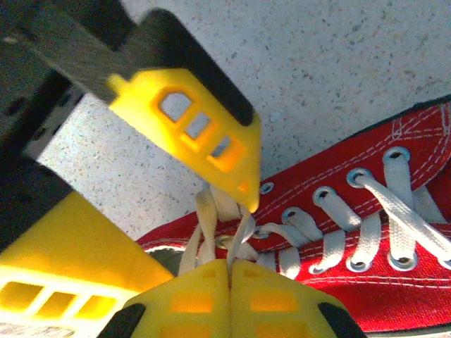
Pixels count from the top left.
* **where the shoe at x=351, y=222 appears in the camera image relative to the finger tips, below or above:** Above
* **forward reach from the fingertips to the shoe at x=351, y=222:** 2 cm
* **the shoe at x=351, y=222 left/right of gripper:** Right
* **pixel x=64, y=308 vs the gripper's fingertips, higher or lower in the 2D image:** Lower
